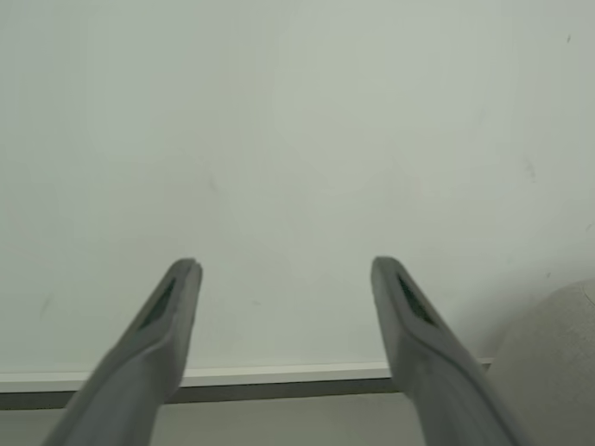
Please report the distance between the lens and the point at (227, 242). About 54.0 cm.
Which one is less deep in the scene, the point at (212, 183) or the point at (446, 287)? The point at (212, 183).
Next: the point at (67, 20) or the point at (0, 386), which is closer to the camera? The point at (67, 20).
The point at (250, 398) to the point at (458, 226), how far? About 42.4 cm.
The point at (0, 386) to the point at (227, 242), how far? About 38.3 cm.
So how far away from us is the point at (458, 226) in this picture? About 61.3 cm.
The point at (446, 287) from the point at (212, 183), distance? About 40.3 cm.
How far is the point at (250, 398) from where the picture was taken? About 68.2 cm.
